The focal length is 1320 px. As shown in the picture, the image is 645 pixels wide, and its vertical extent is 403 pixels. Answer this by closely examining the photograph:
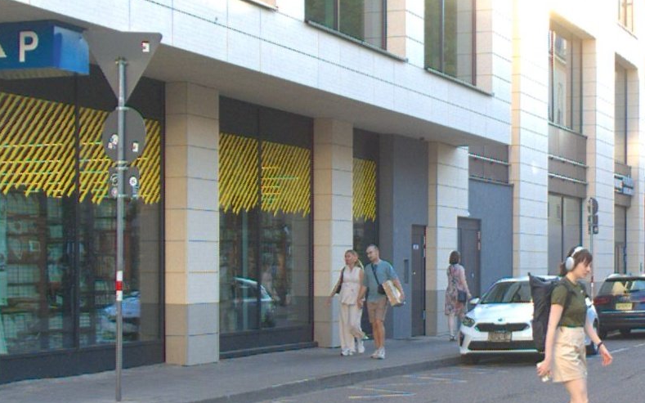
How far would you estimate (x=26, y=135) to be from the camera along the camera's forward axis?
1617cm

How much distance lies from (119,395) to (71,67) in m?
3.90

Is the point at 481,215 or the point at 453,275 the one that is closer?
the point at 453,275

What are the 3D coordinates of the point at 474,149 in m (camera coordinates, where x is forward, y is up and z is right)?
(28.08, 1.07, 3.24)

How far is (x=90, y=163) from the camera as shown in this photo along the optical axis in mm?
17219

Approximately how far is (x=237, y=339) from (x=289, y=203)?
2408 mm

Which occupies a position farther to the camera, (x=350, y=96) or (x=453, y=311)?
(x=453, y=311)

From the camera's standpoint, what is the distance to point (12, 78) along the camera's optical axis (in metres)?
14.5

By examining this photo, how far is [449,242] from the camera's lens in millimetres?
27892

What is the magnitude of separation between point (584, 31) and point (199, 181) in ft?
74.2

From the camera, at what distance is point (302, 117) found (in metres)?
22.1

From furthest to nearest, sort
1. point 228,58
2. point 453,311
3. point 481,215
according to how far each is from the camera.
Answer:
point 481,215 → point 453,311 → point 228,58

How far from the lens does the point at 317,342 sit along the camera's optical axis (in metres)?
23.1

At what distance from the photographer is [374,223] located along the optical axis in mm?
25688

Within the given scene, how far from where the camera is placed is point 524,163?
33160 millimetres

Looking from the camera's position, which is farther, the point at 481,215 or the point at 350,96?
the point at 481,215

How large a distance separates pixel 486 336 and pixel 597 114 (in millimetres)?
20449

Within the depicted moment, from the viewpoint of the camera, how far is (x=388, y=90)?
21.8 metres

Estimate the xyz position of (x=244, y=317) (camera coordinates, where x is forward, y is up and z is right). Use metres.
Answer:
(26.27, -2.19, -1.51)

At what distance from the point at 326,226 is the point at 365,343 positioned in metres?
2.35

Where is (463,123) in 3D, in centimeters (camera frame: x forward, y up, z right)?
(2522, 141, 270)

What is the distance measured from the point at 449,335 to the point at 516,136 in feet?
14.2

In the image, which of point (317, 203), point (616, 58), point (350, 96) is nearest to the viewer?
point (350, 96)
